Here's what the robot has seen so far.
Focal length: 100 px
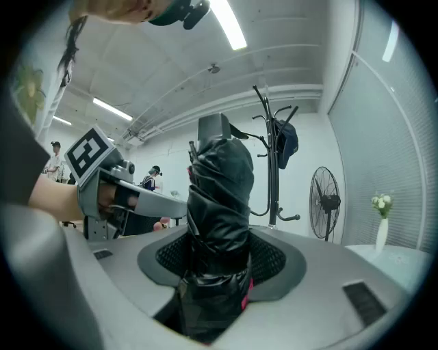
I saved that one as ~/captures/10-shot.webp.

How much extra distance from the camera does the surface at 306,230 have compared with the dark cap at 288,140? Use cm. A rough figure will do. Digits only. 80
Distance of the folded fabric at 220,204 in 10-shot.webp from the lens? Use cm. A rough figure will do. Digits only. 8
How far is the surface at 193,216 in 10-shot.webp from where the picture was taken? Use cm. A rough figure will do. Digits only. 8
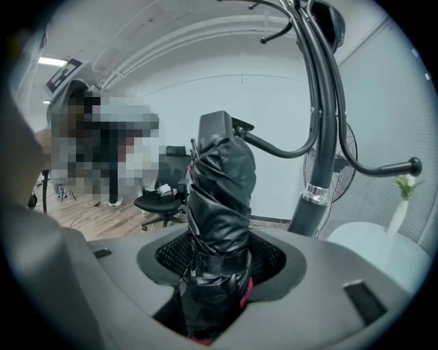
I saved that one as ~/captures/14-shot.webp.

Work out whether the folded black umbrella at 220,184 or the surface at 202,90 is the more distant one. surface at 202,90
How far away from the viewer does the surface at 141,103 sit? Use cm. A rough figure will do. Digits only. 165
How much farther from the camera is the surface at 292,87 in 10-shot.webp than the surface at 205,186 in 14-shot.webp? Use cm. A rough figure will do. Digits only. 110
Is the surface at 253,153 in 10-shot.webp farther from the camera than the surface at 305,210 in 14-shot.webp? yep
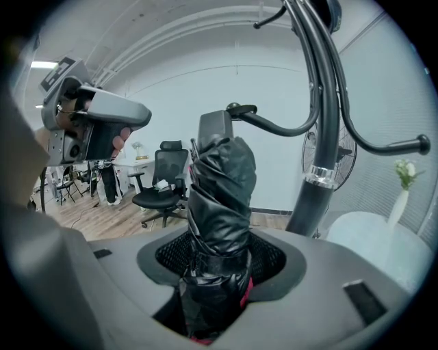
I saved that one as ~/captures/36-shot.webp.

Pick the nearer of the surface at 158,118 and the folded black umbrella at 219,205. folded black umbrella at 219,205
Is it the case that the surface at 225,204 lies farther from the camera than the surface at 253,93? nope
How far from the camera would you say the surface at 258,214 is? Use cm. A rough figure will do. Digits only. 150
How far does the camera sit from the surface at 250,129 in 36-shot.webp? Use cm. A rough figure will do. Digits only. 128
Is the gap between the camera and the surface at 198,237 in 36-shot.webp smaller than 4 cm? nope
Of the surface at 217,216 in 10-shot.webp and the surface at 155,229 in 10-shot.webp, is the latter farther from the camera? yep
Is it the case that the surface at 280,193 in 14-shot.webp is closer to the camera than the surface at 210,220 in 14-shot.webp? nope
